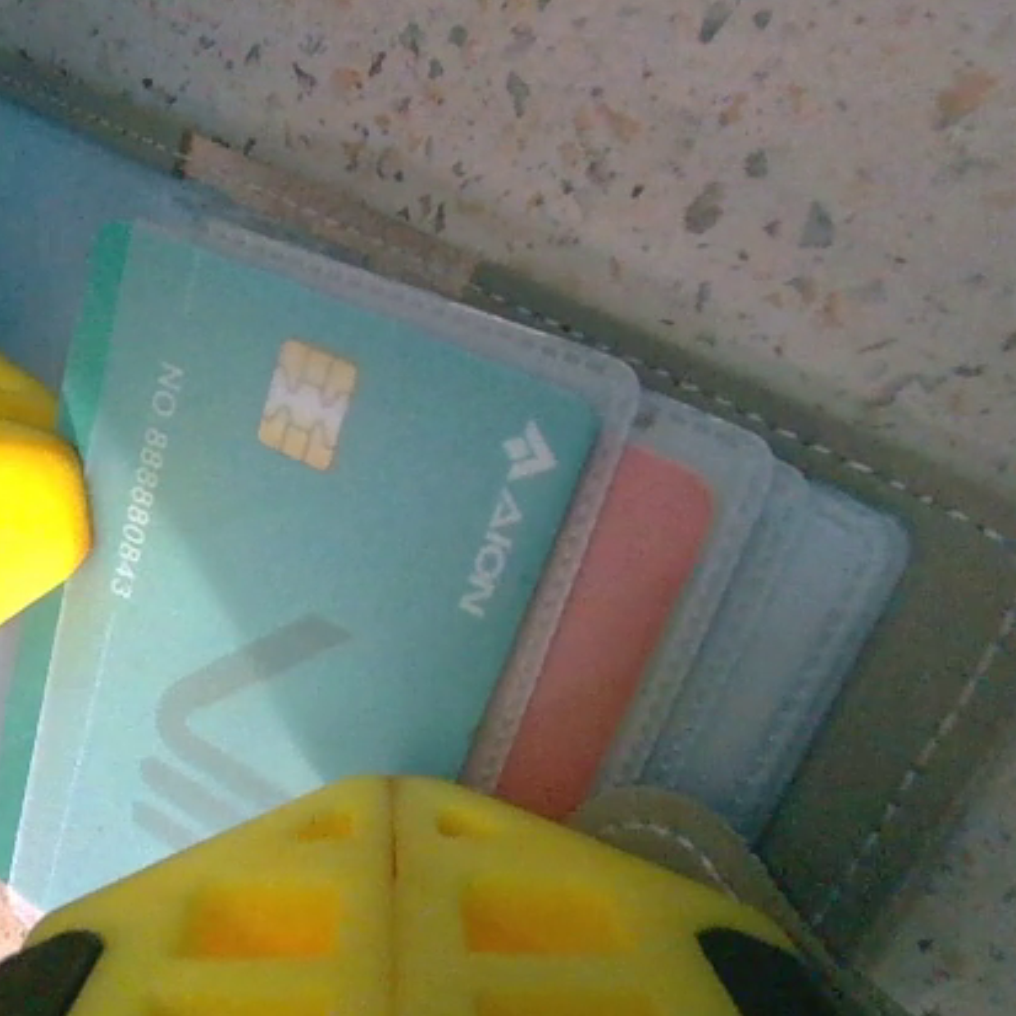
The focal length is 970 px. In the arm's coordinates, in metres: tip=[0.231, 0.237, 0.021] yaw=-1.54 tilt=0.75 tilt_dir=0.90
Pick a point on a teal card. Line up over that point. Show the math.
Teal card: pixel (306, 608)
Spot straight below the gripper: (465, 791)
Offset right in the image ≈ -0.008 m
Offset up in the image ≈ 0.021 m
Image right, in the arm's axes = (cos(yaw), sin(yaw)) = (cos(-1.54), sin(-1.54)) = (0.031, -1.000)
Image up, in the arm's axes = (-sin(yaw), cos(yaw)) = (1.000, 0.031)
Move = offset right × image right + offset up × image up = -0.008 × (0.031, -1.000) + 0.021 × (1.000, 0.031) = (0.021, 0.009) m
New position = tip + move = (0.231, 0.237) + (0.021, 0.009) = (0.252, 0.246) m
Length of the move = √(0.021² + 0.009²) = 0.023 m
Lined up to begin with (within 0.02 m)? 0.023 ≥ 0.02, so no
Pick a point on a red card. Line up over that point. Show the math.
Red card: pixel (635, 608)
Spot straight below the gripper: (465, 791)
Offset right in the image ≈ 0.023 m
Offset up in the image ≈ 0.022 m
Image right, in the arm's axes = (cos(yaw), sin(yaw)) = (cos(-1.54), sin(-1.54)) = (0.031, -1.000)
Image up, in the arm's axes = (-sin(yaw), cos(yaw)) = (1.000, 0.031)
Move = offset right × image right + offset up × image up = 0.023 × (0.031, -1.000) + 0.022 × (1.000, 0.031) = (0.023, -0.022) m
New position = tip + move = (0.231, 0.237) + (0.023, -0.022) = (0.254, 0.215) m
Length of the move = √(0.023² + (-0.022)²) = 0.032 m
Lined up to begin with (within 0.02 m)? 0.032 ≥ 0.02, so no
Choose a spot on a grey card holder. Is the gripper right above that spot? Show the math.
Grey card holder: pixel (970, 658)
Spot straight below the gripper: (465, 791)
Offset right in the image ≈ 0.048 m
Offset up in the image ≈ 0.020 m
Image right, in the arm's axes = (cos(yaw), sin(yaw)) = (cos(-1.54), sin(-1.54)) = (0.031, -1.000)
Image up, in the arm's axes = (-sin(yaw), cos(yaw)) = (1.000, 0.031)
Move = offset right × image right + offset up × image up = 0.048 × (0.031, -1.000) + 0.020 × (1.000, 0.031) = (0.021, -0.047) m
New position = tip + move = (0.231, 0.237) + (0.021, -0.047) = (0.252, 0.190) m
Length of the move = √(0.021² + (-0.047)²) = 0.051 m
Lined up (within 0.02 m)? 0.051 ≥ 0.02, so no
